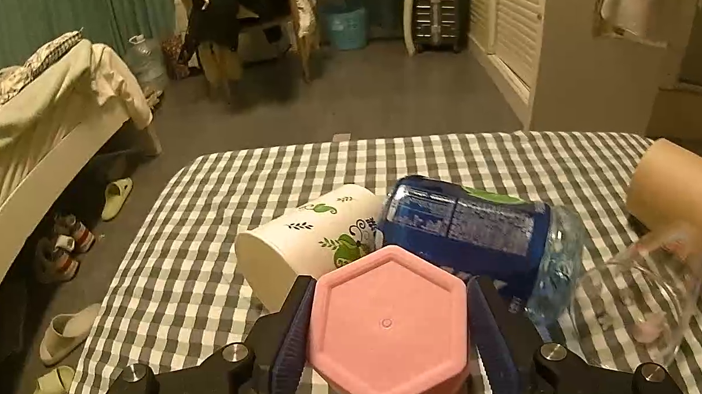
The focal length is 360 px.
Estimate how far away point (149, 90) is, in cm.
197.0
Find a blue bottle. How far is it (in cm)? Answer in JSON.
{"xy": [519, 243], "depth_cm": 15.1}
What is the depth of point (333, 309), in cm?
10.3
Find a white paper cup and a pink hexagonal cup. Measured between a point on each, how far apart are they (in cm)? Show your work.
White paper cup: at (317, 238), depth ≈ 17.5 cm
Pink hexagonal cup: at (387, 329), depth ≈ 9.6 cm
Offset in the image plane ≈ 4.0 cm
Depth offset = 17.5 - 9.6 = 7.9 cm
Straight-line distance = sqrt(offset in the image plane^2 + depth offset^2) = sqrt(4.0^2 + 7.9^2) = 8.9 cm
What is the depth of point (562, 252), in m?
0.15
